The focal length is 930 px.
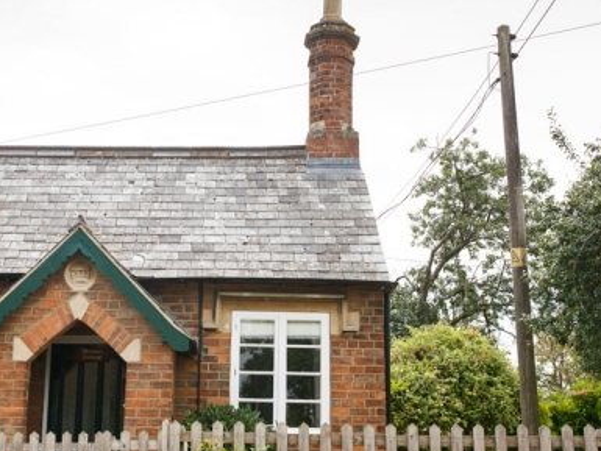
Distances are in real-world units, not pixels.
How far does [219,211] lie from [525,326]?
5059 millimetres

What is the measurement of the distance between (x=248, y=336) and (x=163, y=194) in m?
3.19

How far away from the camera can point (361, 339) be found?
1336 cm

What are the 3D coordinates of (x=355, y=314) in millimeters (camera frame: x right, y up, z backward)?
(770, -1258, -13315)

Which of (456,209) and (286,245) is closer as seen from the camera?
(286,245)

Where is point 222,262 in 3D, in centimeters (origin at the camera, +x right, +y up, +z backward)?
(-114, -54, -1354)

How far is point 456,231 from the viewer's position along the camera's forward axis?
34089 millimetres

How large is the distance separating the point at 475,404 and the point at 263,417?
3879mm

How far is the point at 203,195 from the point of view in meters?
15.2

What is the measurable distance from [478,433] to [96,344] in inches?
237

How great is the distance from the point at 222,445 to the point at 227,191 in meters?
5.98

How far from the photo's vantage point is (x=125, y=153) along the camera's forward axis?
16.3 meters

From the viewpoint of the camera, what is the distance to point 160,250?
13823mm

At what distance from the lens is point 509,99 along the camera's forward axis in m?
13.3

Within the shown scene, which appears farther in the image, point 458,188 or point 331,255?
point 458,188

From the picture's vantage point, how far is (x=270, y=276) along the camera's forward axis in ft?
43.3

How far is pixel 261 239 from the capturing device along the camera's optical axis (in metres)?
14.1

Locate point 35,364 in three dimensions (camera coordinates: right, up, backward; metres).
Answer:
(-3.76, -1.97, -13.13)

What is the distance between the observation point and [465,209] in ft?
111

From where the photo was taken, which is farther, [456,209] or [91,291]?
[456,209]

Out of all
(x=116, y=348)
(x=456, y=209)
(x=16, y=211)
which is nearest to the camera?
(x=116, y=348)

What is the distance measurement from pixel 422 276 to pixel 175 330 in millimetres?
24443

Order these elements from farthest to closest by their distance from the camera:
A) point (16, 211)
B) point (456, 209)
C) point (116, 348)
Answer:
1. point (456, 209)
2. point (16, 211)
3. point (116, 348)
